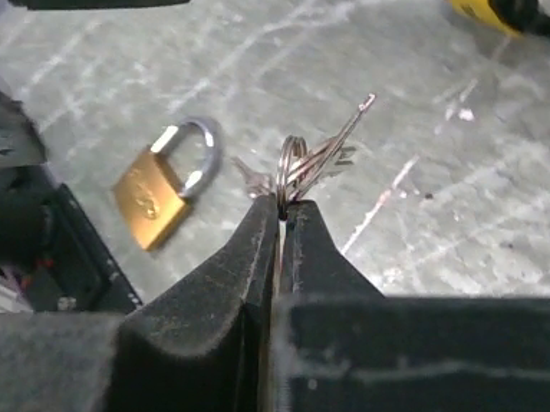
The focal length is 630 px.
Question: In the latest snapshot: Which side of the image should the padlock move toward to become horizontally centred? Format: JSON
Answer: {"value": "right"}

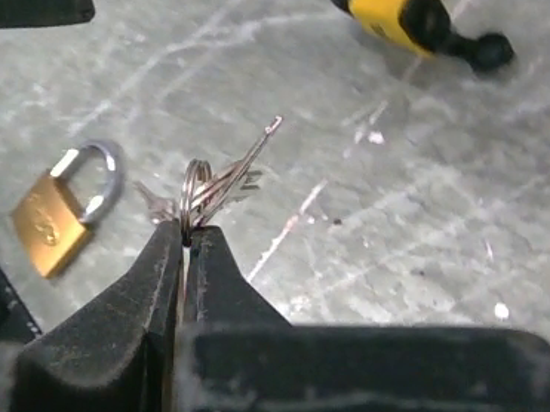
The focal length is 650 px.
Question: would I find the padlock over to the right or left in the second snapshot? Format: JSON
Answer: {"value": "left"}

